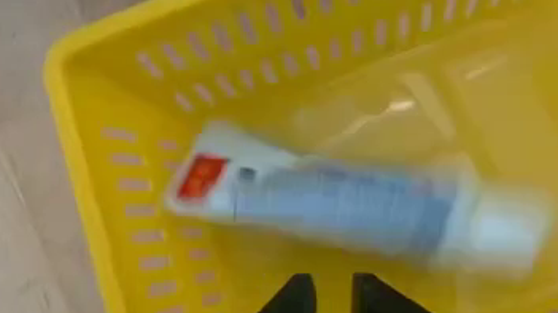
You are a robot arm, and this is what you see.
Please tell me the depth of pixel 213,110 as seen from the camera.
(A) 0.088 meters (B) 0.049 meters (C) 0.159 meters (D) 0.027 meters
Answer: (C)
Please tell me the depth of pixel 337,170 as seen from the camera.
(A) 0.067 meters (B) 0.031 meters (C) 0.144 meters (D) 0.311 meters
Answer: (C)
Please tell me the depth of pixel 280,199 as seen from the camera.
(A) 0.141 meters (B) 0.042 meters (C) 0.077 meters (D) 0.023 meters
Answer: (A)
